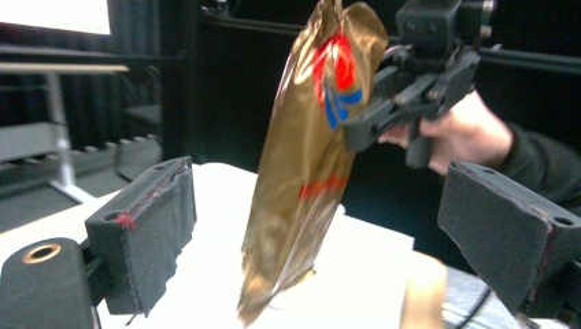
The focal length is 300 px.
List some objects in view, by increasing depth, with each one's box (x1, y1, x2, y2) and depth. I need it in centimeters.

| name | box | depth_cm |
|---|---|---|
| white desk | [0, 163, 417, 329] | 43.6 |
| white desk | [0, 63, 129, 203] | 146.7 |

